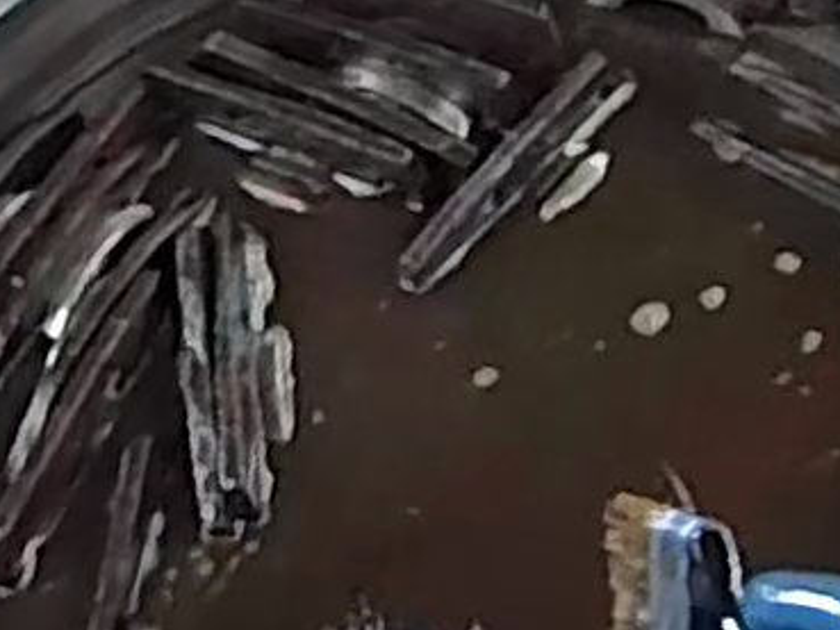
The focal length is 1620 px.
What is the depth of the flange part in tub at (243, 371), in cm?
68.2
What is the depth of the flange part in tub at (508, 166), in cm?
72.8
